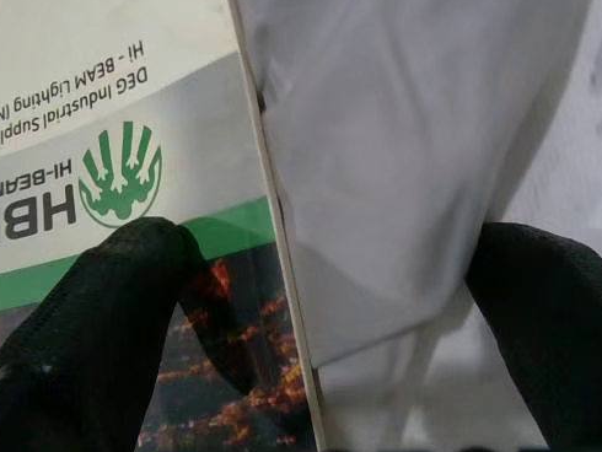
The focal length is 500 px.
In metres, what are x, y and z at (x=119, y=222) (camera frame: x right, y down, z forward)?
(-0.041, -0.001, 0.111)

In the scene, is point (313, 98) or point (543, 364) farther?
point (313, 98)

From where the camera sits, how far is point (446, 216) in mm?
92

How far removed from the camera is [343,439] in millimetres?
100

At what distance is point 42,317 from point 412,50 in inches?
3.08

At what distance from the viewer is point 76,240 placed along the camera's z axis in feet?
0.371

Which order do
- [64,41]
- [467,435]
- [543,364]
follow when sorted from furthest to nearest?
[64,41] > [467,435] > [543,364]

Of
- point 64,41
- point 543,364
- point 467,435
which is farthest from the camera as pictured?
point 64,41

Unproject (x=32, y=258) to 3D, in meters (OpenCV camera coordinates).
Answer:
(-0.063, 0.008, 0.115)

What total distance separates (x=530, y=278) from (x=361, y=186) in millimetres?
34

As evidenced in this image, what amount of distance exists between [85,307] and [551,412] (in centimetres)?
7.1

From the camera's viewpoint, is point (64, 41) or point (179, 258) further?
point (64, 41)

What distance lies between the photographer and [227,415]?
0.102 meters

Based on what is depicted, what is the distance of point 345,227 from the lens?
0.097 meters

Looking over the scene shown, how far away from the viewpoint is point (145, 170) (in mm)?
111

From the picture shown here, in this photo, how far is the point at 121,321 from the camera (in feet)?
0.234

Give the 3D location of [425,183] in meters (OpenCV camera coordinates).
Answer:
(0.023, -0.008, 0.093)

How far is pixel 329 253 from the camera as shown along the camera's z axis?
0.098 meters

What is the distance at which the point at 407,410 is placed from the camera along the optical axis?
0.102 meters

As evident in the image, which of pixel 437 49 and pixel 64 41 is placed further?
pixel 64 41

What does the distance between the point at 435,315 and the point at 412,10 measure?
0.198 ft

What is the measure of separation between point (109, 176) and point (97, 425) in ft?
0.206

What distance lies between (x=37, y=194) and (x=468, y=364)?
10.4cm
